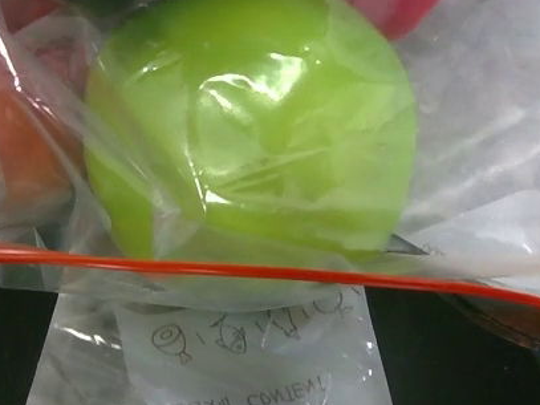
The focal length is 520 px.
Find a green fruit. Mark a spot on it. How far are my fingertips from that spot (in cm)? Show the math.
Where the fingertips would meet: pixel (209, 238), depth ≈ 14.9 cm
Green fruit: pixel (251, 102), depth ≈ 10.6 cm
Forward = object depth - fingertip depth = 10.6 - 14.9 = -4.3 cm
Right of the fingertips ≈ 1.0 cm
Down from the fingertips ≈ -3.3 cm
Straight-line distance = sqrt(forward^2 + right^2 + down^2) = sqrt((-4.3)^2 + 1.0^2 + (-3.3)^2) = 5.5 cm
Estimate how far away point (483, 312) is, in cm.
8.5
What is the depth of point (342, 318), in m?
0.160
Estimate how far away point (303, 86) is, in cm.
10.7
